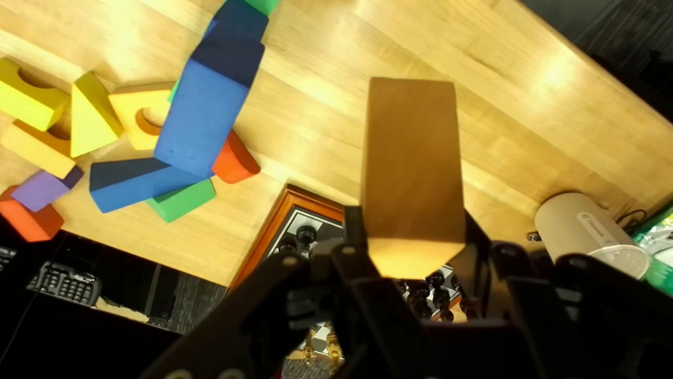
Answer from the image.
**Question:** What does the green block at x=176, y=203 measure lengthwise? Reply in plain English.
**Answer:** The overall length of the green block at x=176, y=203 works out to 7.9 cm.

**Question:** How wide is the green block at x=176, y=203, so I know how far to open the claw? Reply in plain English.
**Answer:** From the image, the width of the green block at x=176, y=203 is estimated at 3.6 cm.

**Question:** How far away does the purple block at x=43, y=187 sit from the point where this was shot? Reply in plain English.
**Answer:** The purple block at x=43, y=187 sits 48.7 cm from the camera.

